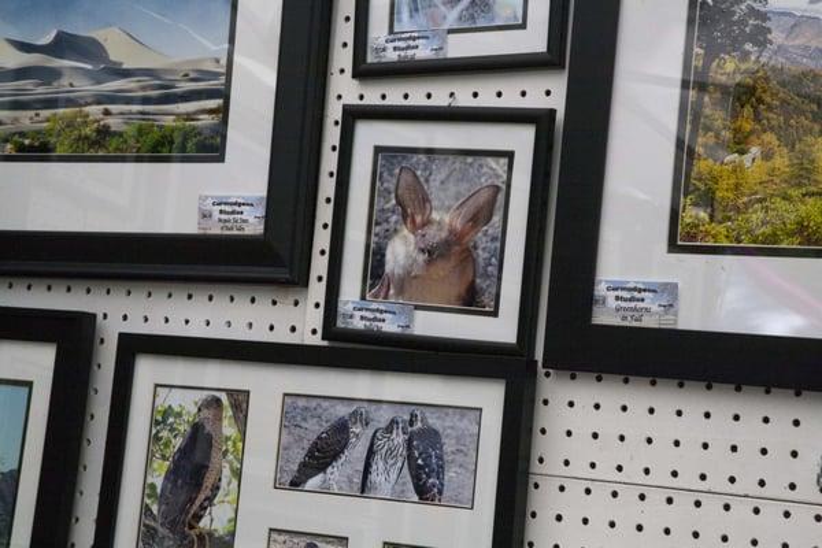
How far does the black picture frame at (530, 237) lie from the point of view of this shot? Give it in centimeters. 221.3 centimeters
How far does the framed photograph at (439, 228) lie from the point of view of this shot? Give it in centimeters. 226.2 centimeters
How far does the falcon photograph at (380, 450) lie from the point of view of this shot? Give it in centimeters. 224.8 centimeters
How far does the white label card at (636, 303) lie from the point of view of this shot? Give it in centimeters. 215.3 centimeters
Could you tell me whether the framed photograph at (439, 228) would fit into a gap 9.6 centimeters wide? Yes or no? No
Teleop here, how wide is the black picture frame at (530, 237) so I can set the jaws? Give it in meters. 0.242 meters
